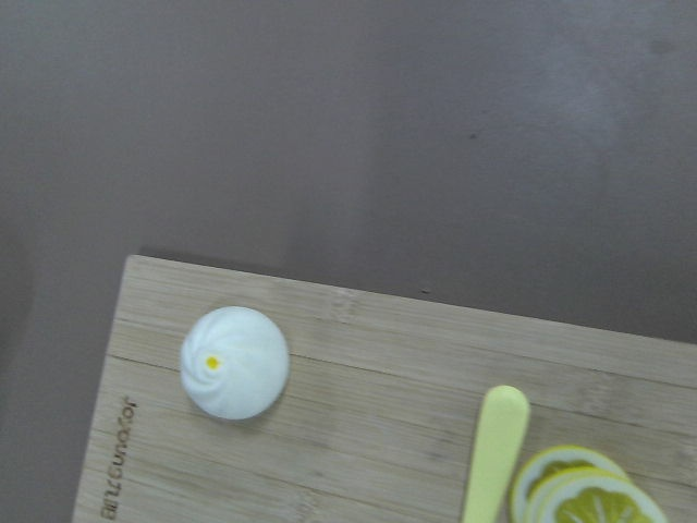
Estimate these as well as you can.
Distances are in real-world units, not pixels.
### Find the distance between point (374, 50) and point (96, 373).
0.274 m.

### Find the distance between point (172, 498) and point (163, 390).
0.060 m.

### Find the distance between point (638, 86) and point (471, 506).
0.240 m.

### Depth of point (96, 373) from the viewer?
0.329 m.

